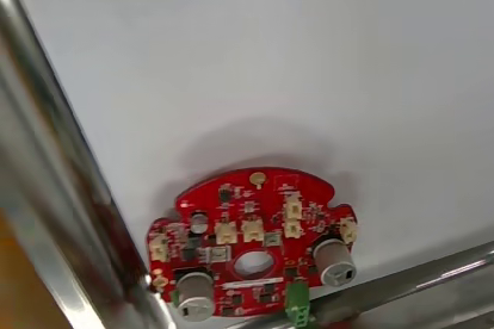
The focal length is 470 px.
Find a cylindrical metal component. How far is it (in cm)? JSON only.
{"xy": [335, 262], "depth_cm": 20.0}
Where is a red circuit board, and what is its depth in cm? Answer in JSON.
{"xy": [285, 215], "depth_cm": 19.4}
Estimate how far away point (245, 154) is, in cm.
19.8
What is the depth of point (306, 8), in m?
0.178
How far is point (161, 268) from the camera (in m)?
0.203
